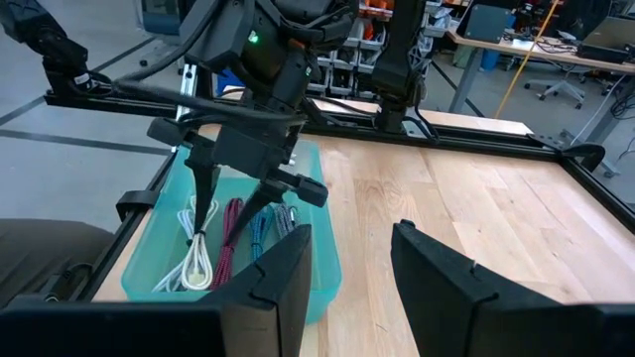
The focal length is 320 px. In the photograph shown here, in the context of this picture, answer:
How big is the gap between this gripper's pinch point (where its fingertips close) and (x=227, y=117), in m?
0.176

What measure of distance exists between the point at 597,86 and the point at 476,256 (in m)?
5.075

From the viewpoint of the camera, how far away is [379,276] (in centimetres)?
37.2

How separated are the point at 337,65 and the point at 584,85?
3.795m

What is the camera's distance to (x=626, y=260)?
44.7 centimetres

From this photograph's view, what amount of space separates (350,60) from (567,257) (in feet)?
6.225

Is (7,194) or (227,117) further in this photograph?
(7,194)

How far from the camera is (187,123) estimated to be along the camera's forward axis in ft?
0.985

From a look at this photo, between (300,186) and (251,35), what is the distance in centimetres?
13.7

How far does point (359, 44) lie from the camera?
78.56 inches

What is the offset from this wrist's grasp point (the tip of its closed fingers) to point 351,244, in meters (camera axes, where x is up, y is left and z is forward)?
(-0.063, -0.032, 0.298)

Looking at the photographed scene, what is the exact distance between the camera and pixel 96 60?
2825 mm

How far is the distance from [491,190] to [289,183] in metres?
0.400

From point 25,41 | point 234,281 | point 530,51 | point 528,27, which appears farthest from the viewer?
point 528,27

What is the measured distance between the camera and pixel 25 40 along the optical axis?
513 millimetres

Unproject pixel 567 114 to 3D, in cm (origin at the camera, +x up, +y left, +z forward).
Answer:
(67.2, -253.2, 322.5)

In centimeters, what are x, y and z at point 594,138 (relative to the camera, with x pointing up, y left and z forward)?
(33.2, -217.8, 249.4)

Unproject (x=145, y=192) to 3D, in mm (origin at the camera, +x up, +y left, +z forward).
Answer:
(-16, 228, 420)

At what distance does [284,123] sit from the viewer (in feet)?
0.860

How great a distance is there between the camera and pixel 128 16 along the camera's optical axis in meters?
3.959

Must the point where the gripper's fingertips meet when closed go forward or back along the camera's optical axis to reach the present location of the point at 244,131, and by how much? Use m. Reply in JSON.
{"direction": "forward", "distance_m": 0.146}

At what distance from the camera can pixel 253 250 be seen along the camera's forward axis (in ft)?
1.212

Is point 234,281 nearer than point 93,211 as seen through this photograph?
Yes

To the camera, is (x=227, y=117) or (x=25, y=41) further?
(x=25, y=41)

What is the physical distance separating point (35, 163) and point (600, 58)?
3389mm

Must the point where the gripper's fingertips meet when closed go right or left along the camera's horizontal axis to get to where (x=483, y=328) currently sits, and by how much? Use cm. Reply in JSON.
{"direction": "right", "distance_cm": 1.8}

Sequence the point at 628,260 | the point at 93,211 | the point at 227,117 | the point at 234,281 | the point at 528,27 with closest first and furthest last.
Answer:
the point at 234,281, the point at 227,117, the point at 628,260, the point at 93,211, the point at 528,27
